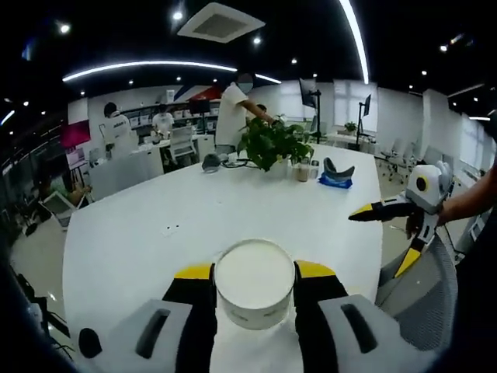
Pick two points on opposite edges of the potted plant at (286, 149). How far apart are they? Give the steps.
True span ≈ 36.9 cm
Opposite edges: (240, 141), (312, 154)
Span in the image = √((312 - 240)² + (154 - 141)²) = 73 px
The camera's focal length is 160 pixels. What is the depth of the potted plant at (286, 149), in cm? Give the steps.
Depth = focal length · true span / span in the image = 160 · 36.9 / 73 = 80.9 cm
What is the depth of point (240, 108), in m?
1.490
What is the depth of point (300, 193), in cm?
70.7
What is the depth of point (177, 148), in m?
2.710
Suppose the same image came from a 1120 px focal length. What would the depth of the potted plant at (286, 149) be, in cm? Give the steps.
Depth = focal length · true span / span in the image = 1120 · 36.9 / 73 = 566.1 cm
